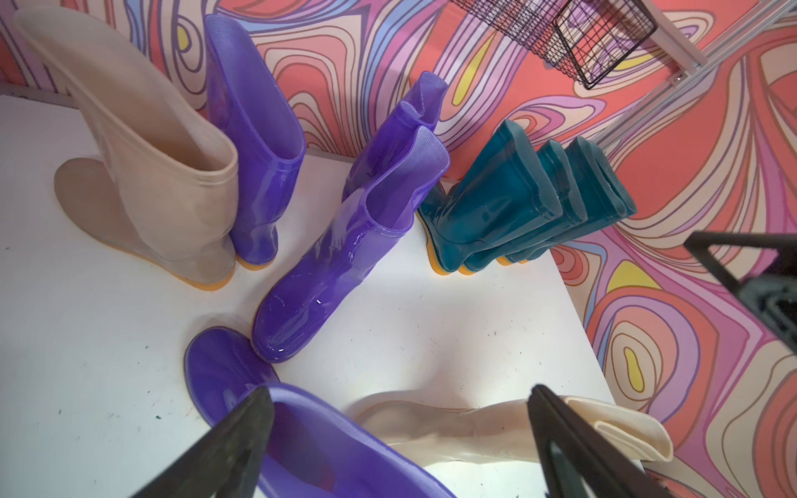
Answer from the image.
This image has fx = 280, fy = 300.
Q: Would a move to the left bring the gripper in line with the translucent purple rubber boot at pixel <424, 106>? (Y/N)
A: N
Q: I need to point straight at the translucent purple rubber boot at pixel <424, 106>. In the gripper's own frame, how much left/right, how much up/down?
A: right by 1.3 inches; up by 2.9 inches
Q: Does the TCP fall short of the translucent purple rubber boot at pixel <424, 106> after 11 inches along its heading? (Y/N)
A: Y
